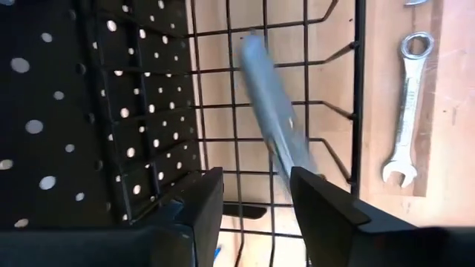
* **fingertips to the small silver wrench seen at (399, 163) along approach axis (millimeters):** 83
* **the small silver wrench seen at (399, 163) offset from gripper (L/R) (millimeters; count right as positive):** 123
